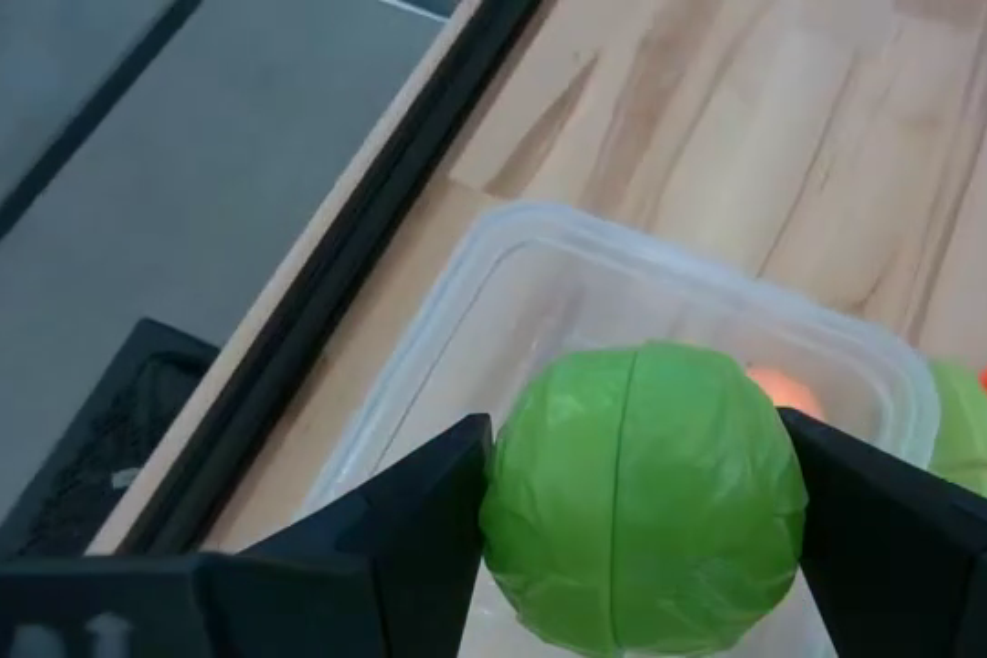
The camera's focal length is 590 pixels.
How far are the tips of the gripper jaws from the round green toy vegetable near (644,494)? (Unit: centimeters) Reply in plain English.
Estimated at 3.3 cm.
